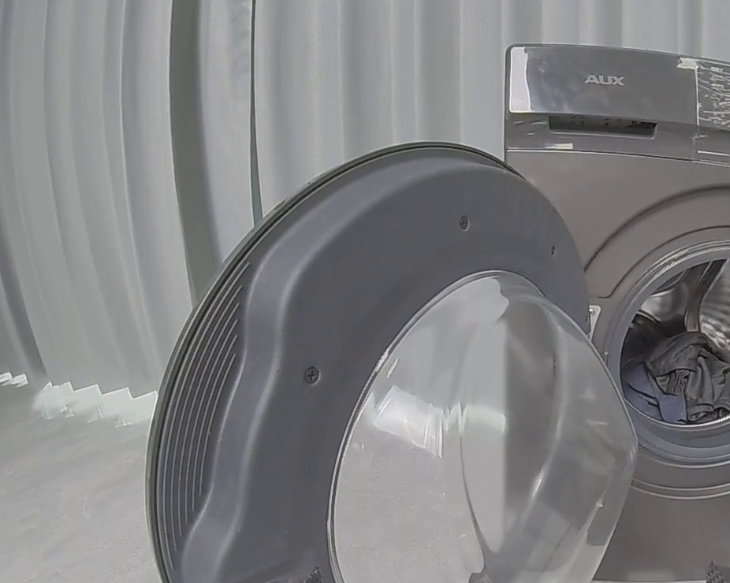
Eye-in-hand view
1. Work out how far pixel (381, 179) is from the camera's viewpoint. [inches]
About 8.4 inches from the camera.
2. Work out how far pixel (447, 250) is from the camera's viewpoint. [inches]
About 9.4 inches from the camera.
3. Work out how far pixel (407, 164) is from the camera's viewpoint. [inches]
About 8.8 inches from the camera.
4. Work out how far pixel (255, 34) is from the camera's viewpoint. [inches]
About 42.0 inches from the camera.
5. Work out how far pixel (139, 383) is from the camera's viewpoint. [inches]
About 55.3 inches from the camera.
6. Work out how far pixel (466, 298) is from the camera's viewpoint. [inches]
About 9.9 inches from the camera.
